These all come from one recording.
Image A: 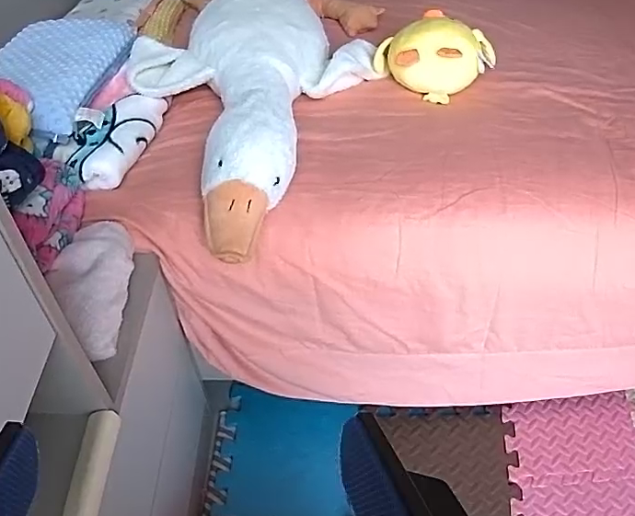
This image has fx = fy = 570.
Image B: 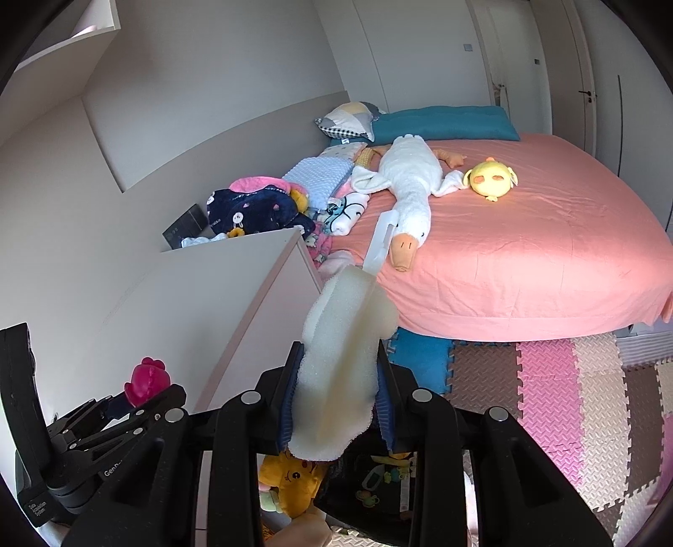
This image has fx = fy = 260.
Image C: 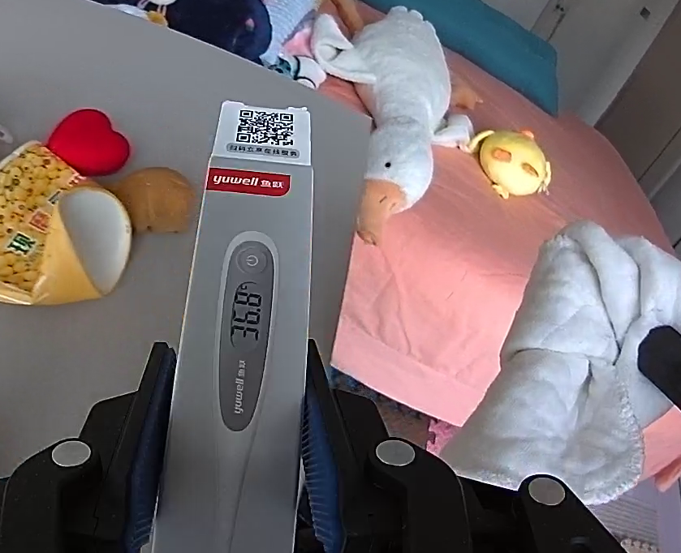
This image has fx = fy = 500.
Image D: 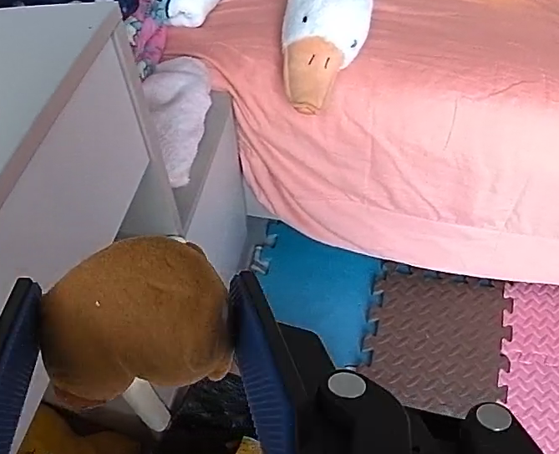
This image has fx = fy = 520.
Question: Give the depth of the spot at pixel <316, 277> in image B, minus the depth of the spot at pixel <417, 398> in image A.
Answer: -19.5in

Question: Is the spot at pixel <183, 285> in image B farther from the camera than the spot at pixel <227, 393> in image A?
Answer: no

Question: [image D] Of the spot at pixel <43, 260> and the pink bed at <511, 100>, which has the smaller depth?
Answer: the spot at pixel <43, 260>

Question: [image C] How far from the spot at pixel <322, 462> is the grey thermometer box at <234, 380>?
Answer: around 1.0in

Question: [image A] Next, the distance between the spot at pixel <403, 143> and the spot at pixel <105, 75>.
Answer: around 21.9in

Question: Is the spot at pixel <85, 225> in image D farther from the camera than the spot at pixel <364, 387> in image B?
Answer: yes

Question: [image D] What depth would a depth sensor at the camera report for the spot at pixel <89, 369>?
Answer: around 3.9in

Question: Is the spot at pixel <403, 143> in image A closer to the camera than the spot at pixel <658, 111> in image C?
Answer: yes

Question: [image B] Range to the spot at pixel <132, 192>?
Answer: around 20.5in

